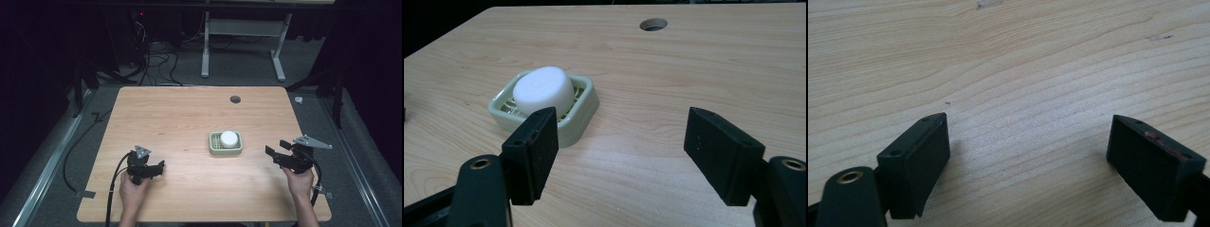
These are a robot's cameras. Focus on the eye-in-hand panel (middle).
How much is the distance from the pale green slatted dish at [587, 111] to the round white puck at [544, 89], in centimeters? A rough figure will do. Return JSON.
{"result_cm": 5}
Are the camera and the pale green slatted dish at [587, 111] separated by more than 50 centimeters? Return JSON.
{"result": false}
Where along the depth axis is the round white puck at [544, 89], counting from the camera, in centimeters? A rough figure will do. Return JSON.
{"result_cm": 22}
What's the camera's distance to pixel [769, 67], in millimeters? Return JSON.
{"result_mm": 252}
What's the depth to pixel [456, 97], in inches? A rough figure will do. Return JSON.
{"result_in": 13}
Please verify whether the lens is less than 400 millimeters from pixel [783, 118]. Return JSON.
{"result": true}
